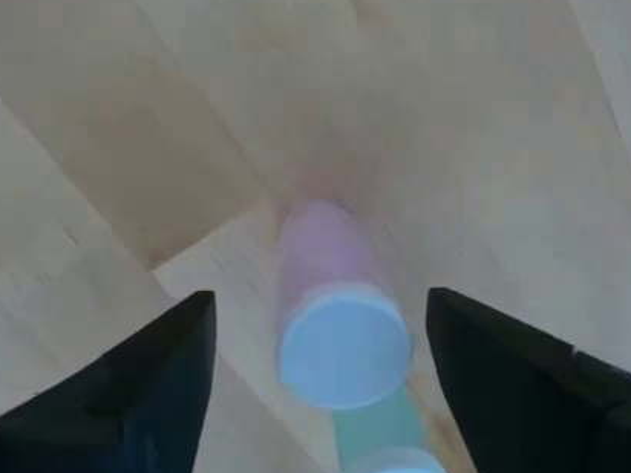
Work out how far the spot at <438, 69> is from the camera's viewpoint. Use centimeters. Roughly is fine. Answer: 14 cm
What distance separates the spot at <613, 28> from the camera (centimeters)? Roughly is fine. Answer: 14 cm
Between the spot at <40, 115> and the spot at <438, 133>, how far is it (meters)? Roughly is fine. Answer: 0.11 m
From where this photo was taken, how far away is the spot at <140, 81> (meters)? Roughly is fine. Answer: 0.13 m
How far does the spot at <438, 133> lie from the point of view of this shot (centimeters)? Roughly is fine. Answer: 14 cm
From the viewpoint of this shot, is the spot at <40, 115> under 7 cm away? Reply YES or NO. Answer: NO
